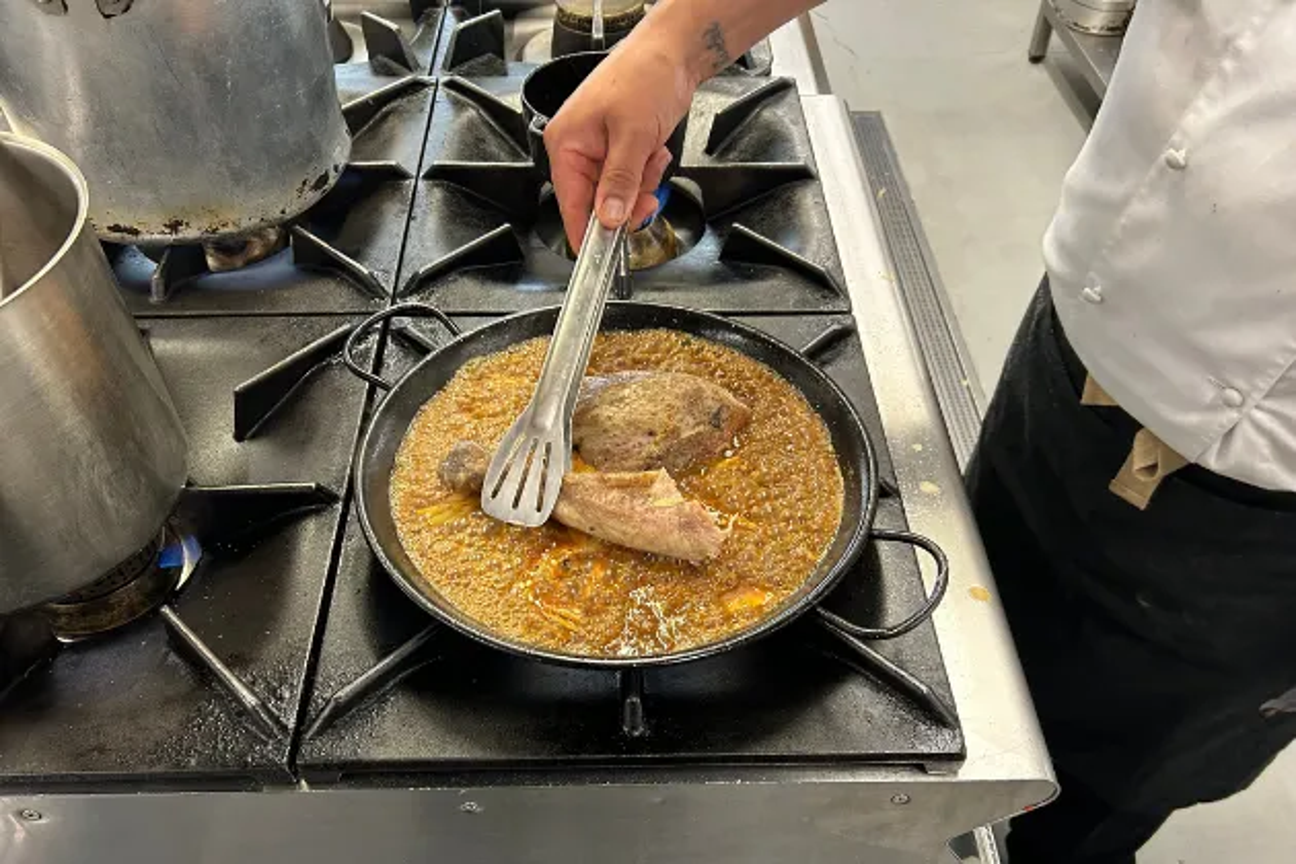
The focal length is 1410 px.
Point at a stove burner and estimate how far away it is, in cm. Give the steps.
Pixel: (644, 239)
Edge pixels: (535, 233), (704, 227)
Apparent span = sqrt((704 - 535)^2 + (233 - 227)^2) = 169 px
True span ≈ 12.3 cm
Depth = focal length * true span / apparent span = 1410 * 12.3 / 169 = 102.6 cm
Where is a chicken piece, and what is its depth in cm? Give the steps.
Pixel: (612, 507)
Edge pixels: (443, 461), (727, 535)
Apparent span = sqrt((727 - 443)^2 + (535 - 461)^2) = 293 px
True span ≈ 16.1 cm
Depth = focal length * true span / apparent span = 1410 * 16.1 / 293 = 77.5 cm
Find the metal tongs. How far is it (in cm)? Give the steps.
Pixel: (556, 389)
Edge pixels: (511, 521), (609, 229)
Apparent span = sqrt((609 - 511)^2 + (521 - 229)^2) = 308 px
True span ≈ 17.7 cm
Depth = focal length * true span / apparent span = 1410 * 17.7 / 308 = 81.0 cm
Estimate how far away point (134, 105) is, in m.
0.844
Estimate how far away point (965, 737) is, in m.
0.720
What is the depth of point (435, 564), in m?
0.771
